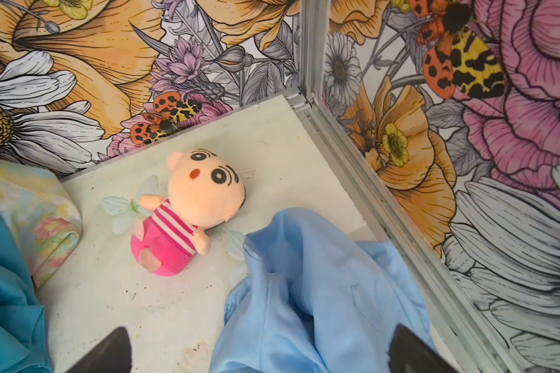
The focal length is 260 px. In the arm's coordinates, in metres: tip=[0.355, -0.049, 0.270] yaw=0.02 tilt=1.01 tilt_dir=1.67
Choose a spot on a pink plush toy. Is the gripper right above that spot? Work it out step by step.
Pink plush toy: at (188, 219)
Going straight down, the gripper lands at: (281, 349)
Offset right in the picture ≈ -0.121 m
Offset up in the picture ≈ 0.145 m
Picture right, in the arm's axes = (cos(yaw), sin(yaw)) = (cos(0.02), sin(0.02)) = (1.000, 0.020)
Picture up, in the arm's axes = (-sin(yaw), cos(yaw)) = (-0.020, 1.000)
Move = offset right × picture right + offset up × picture up = -0.121 × (1.000, 0.020) + 0.145 × (-0.020, 1.000) = (-0.124, 0.143) m
Target = tip + move = (0.355, -0.049) + (-0.124, 0.143) = (0.231, 0.094) m
Distance to move = √((-0.124)² + 0.143²) = 0.189 m
Lined up (within 0.02 m)? 0.189 ≥ 0.02, so no
